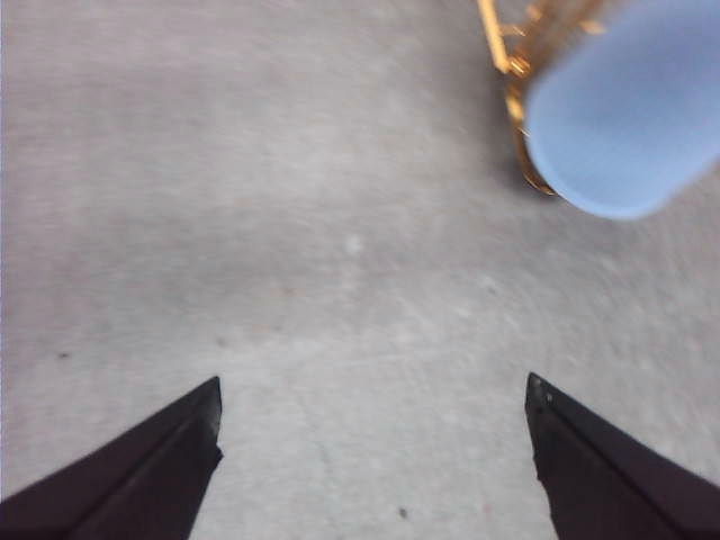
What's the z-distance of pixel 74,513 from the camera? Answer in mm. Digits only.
73
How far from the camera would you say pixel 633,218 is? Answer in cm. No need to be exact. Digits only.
30
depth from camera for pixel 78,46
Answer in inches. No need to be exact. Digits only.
11
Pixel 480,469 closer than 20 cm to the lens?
no
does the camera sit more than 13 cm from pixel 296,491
yes
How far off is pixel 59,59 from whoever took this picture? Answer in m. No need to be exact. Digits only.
0.27
